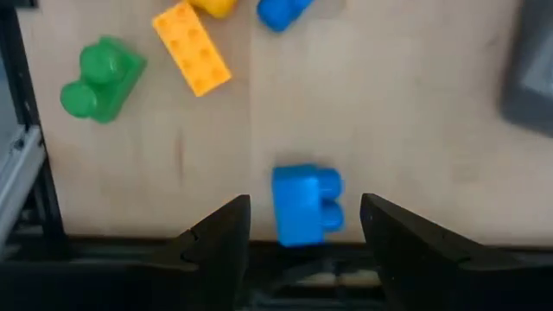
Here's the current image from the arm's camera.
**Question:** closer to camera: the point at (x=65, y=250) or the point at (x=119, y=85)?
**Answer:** the point at (x=119, y=85)

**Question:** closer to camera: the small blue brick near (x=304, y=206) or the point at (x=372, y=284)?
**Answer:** the small blue brick near (x=304, y=206)

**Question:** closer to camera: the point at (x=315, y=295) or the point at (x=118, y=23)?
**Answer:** the point at (x=118, y=23)

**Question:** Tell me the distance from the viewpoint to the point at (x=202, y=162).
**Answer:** ~24.8cm

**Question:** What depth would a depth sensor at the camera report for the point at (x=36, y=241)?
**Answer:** ~25.3cm

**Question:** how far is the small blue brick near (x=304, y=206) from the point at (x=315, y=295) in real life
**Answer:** ~10.7cm

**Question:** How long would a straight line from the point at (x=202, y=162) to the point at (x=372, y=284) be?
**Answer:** ~20.0cm

